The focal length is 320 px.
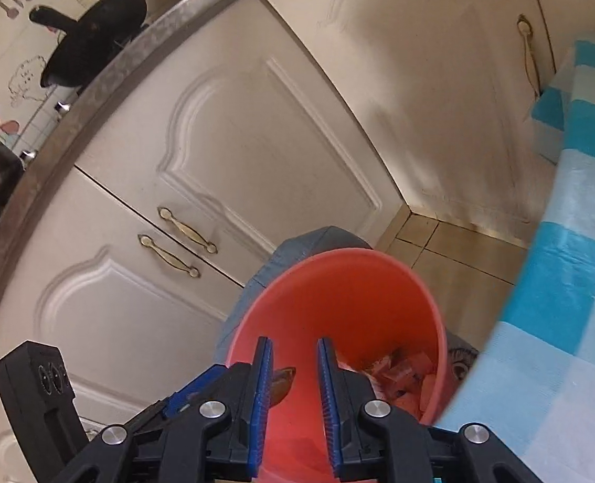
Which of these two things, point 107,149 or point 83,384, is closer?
point 107,149

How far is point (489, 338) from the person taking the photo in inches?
4.53

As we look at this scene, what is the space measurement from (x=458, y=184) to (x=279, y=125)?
1.208ft

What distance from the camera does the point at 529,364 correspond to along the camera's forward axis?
0.317 ft

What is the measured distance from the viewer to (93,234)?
0.418 metres

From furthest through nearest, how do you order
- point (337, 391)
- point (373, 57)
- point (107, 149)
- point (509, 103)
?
1. point (373, 57)
2. point (107, 149)
3. point (509, 103)
4. point (337, 391)

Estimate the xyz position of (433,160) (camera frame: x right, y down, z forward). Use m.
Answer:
(0.265, -0.163, 0.583)

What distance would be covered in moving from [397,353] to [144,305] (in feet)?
1.342

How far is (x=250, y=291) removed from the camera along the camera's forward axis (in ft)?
1.273

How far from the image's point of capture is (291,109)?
55.4 cm

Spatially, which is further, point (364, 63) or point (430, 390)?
point (364, 63)

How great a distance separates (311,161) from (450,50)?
34.0cm

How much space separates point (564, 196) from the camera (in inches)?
4.81

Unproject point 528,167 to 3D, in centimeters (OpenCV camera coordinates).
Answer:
(36.4, -12.5, 40.9)

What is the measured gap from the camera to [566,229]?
0.374ft

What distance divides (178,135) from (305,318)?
1.084ft

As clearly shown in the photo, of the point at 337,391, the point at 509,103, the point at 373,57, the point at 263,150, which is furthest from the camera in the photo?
the point at 263,150

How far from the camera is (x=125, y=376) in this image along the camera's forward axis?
50.1cm

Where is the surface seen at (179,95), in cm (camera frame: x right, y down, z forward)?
(-17.8, -22.6, 43.5)

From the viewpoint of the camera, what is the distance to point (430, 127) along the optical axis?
50.9 cm

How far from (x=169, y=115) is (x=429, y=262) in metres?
0.676

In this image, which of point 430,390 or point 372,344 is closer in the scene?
point 430,390

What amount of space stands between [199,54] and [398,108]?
34.6 cm
